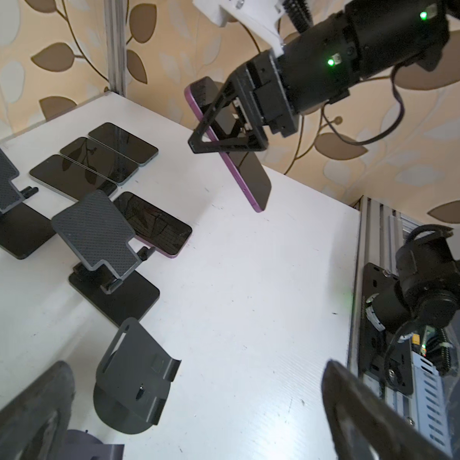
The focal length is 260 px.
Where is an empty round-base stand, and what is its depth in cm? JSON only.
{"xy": [138, 370], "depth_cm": 24.1}
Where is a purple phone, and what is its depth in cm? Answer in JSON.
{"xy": [233, 159], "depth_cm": 27.1}
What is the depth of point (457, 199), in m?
0.55
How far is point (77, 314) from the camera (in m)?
0.34
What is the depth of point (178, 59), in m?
0.65
